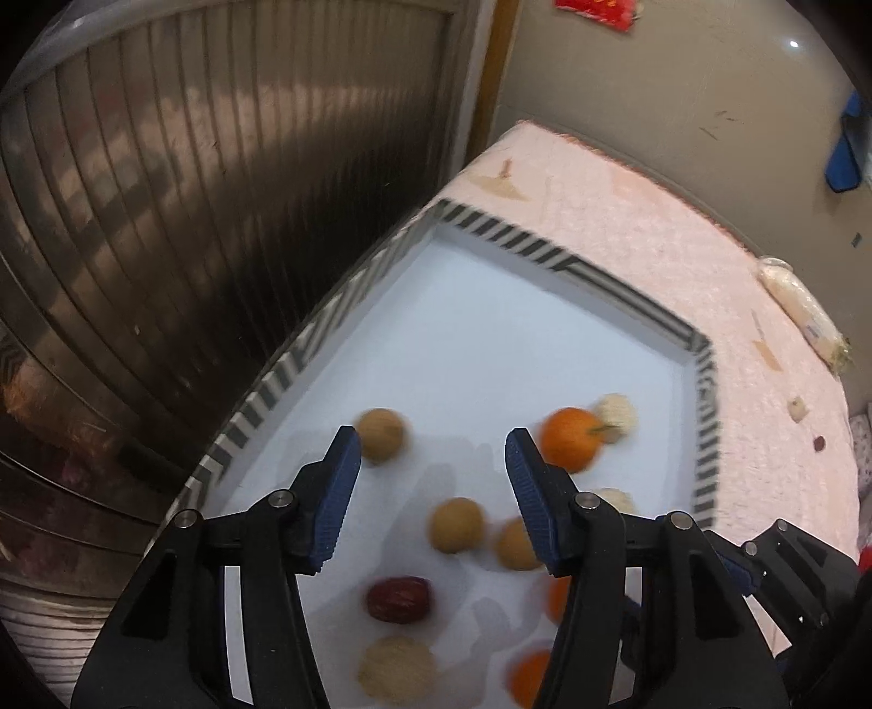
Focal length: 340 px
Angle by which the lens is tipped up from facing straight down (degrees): 34°
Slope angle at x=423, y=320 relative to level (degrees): 0°
